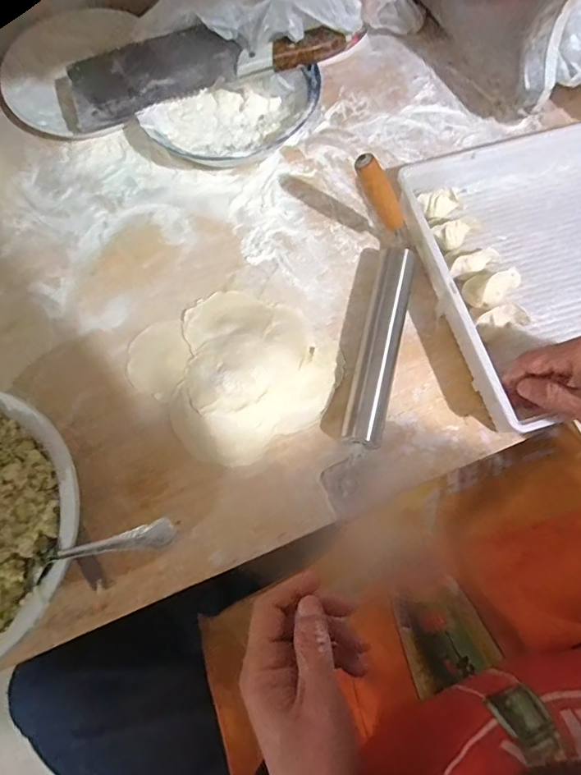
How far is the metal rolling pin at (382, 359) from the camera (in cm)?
44.7
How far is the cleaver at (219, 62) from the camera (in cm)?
50.3
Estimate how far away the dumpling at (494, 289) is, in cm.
45.3
